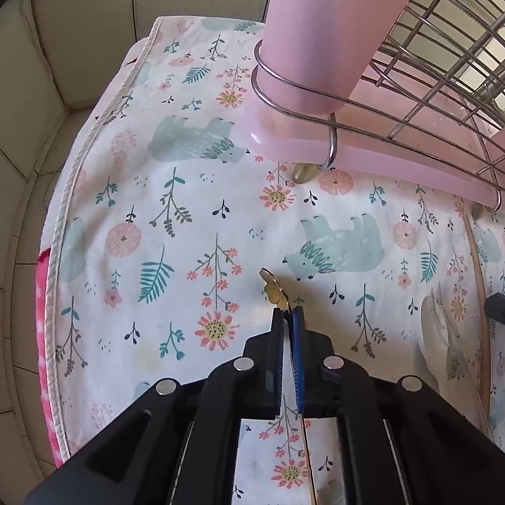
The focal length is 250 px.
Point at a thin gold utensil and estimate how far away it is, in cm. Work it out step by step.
Position in the image: (273, 288)
Edges: (259, 270), (286, 309)
Size in the image = √((286 - 259)² + (309 - 270)²) = 47 px
Actual size ≈ 2.5 cm
Depth = focal length × actual size / size in the image = 250 × 2.5 / 47 = 13.3 cm
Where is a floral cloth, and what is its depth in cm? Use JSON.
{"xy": [193, 204], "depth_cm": 13.5}
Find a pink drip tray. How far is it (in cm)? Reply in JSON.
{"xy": [371, 155], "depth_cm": 13.6}
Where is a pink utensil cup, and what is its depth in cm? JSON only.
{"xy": [310, 38], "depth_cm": 7.8}
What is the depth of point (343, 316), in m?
0.141
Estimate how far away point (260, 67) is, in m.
0.109
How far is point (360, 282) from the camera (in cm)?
14.6
